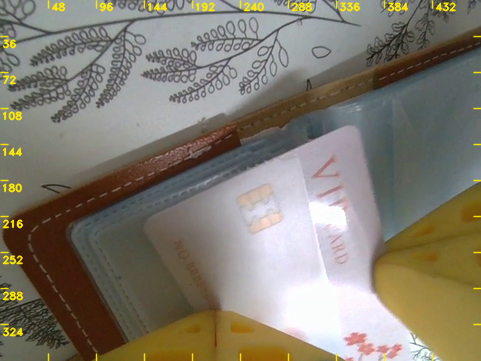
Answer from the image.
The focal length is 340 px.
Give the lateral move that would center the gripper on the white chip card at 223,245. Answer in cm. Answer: 0.2 cm to the right.
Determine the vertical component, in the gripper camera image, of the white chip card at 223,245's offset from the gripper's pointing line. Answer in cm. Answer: 2.6 cm up.
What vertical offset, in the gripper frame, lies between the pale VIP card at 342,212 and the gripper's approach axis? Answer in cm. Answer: 3.2 cm up.
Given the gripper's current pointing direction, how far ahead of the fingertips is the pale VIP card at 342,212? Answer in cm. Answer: About 0.9 cm.
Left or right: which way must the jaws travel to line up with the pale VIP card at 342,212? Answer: Right.
